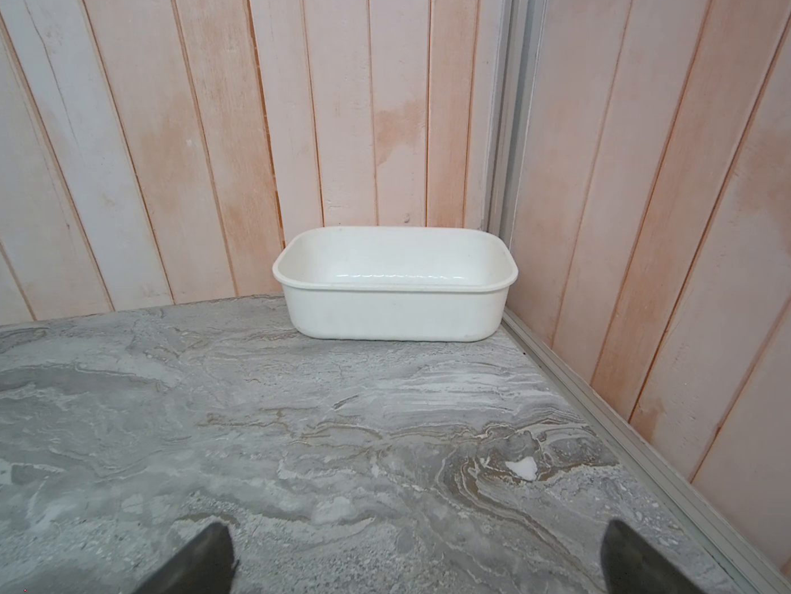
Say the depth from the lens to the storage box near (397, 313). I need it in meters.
about 0.374 m
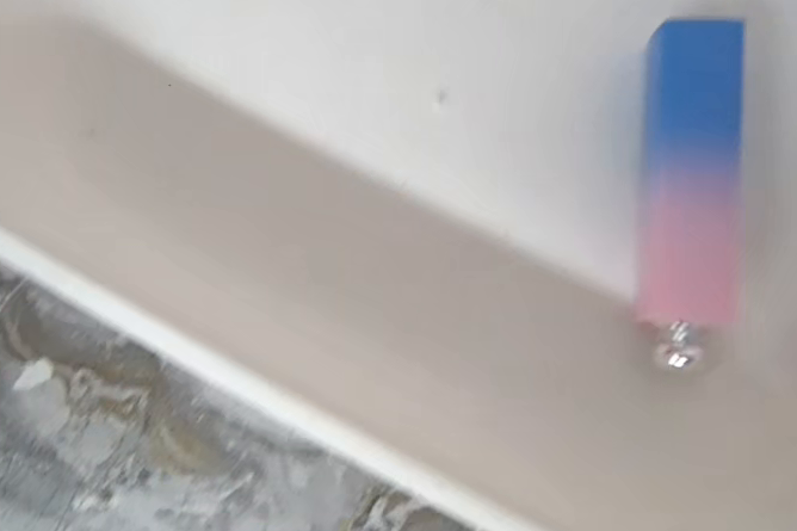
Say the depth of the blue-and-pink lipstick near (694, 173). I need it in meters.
about 0.193 m
